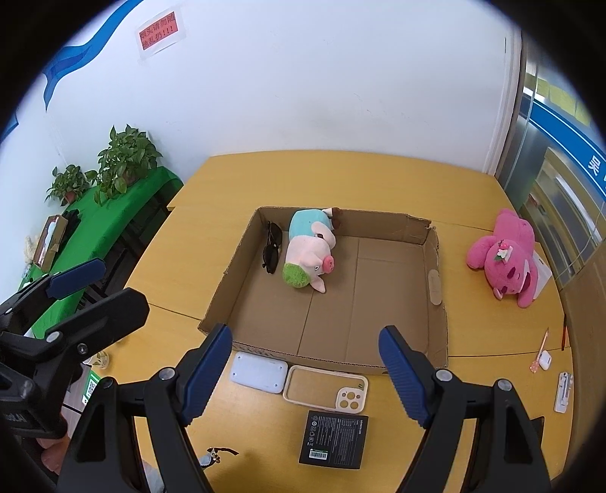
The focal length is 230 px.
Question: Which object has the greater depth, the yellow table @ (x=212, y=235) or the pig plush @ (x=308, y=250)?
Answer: yellow table

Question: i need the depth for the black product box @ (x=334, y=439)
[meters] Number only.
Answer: 0.271

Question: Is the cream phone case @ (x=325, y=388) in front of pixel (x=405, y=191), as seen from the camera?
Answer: Yes

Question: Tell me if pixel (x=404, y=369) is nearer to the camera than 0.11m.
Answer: Yes

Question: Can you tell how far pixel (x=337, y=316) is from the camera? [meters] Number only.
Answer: 0.438

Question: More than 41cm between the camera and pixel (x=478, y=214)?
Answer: Yes

